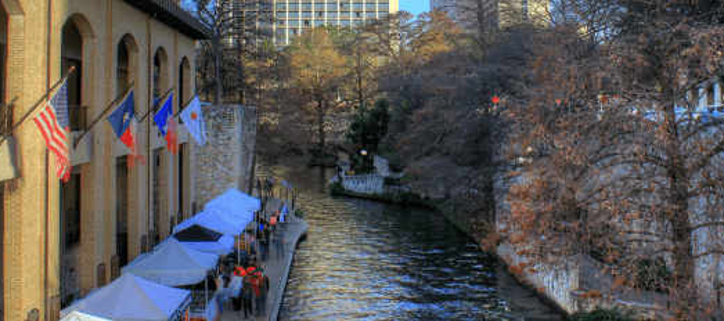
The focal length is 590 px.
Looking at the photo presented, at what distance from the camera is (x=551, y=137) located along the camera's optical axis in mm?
11432

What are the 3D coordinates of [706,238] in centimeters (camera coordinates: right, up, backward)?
(849, -193, -1415)

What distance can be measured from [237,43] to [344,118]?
86.9 ft

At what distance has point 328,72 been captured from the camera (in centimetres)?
6391

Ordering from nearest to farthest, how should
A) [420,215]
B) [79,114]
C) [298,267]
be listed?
[79,114]
[298,267]
[420,215]

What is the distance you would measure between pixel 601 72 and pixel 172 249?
11704 mm

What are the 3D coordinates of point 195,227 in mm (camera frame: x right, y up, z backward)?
(-5216, -2112, -18893)

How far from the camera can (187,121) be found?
1949 cm

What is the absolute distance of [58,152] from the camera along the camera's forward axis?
1143 centimetres

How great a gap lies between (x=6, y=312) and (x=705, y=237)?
52.9 feet

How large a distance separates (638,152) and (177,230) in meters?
14.6

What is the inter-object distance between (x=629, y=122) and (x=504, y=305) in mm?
9998

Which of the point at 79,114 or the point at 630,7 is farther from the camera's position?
the point at 79,114

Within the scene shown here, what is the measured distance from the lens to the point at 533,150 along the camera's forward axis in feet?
46.0

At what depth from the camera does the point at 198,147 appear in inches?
1216

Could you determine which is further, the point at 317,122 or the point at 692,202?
the point at 317,122

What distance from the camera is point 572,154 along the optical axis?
10.6m

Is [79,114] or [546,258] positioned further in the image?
[79,114]

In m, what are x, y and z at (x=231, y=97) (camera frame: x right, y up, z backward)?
(-9.87, 4.80, -45.39)

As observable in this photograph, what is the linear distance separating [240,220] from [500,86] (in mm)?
12737

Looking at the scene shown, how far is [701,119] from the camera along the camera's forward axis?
35.5 feet

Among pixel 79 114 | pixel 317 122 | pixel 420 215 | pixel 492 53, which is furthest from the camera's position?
pixel 317 122

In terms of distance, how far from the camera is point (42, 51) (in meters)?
12.5
